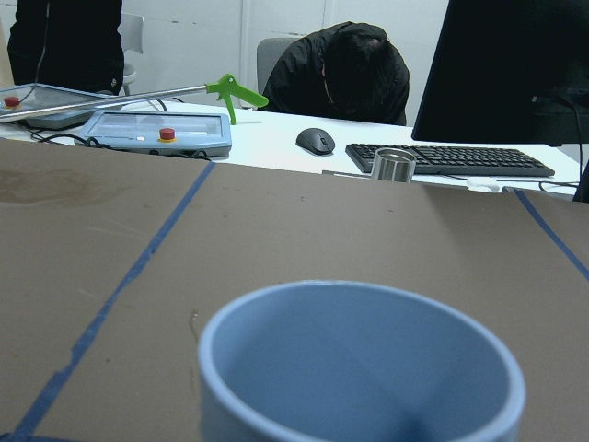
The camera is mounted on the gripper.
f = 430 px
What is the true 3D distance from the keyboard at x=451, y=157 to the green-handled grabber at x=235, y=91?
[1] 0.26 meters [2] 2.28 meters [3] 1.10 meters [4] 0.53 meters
4
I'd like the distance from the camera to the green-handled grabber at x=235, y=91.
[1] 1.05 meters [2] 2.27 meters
1
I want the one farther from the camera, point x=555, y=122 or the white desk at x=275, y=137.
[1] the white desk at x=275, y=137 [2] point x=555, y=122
1
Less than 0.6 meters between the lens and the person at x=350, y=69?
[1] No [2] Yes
1
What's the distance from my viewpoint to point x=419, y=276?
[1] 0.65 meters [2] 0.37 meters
2
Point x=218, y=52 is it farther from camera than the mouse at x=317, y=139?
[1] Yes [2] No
1
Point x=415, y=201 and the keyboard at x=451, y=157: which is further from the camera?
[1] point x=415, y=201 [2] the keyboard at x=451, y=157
2
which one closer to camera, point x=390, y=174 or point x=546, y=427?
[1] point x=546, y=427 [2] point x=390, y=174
1
